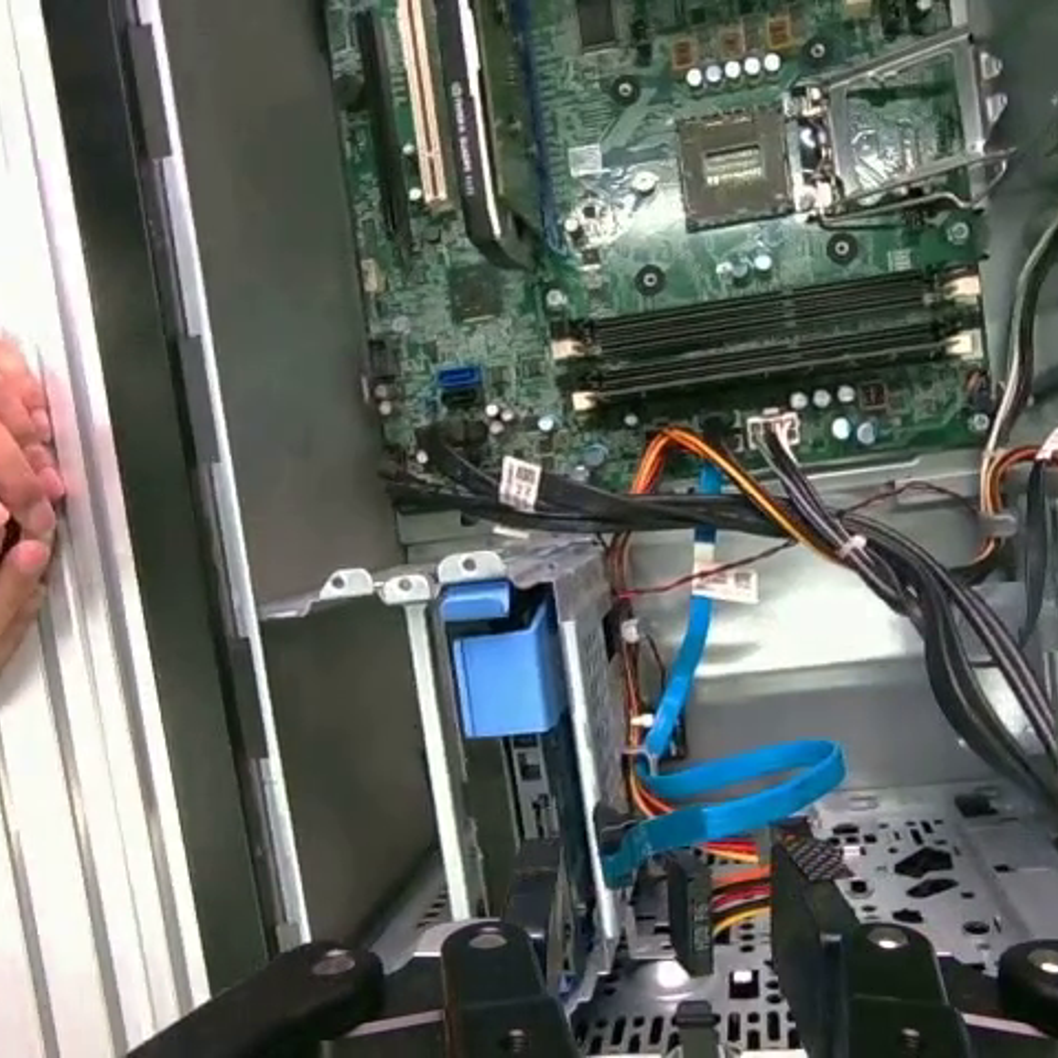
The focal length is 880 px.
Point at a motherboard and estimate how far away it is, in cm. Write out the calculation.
Position in the image: (642, 214)
Endpoints: (358, 243), (981, 243)
Apparent span = 981 - 358 = 623 px
Real span ≈ 25.0 cm
Distance from the camera = focal length · real span / apparent span = 880 · 25.0 / 623 = 35.3 cm
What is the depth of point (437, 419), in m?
0.366
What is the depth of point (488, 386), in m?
0.363
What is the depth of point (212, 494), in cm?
22.0
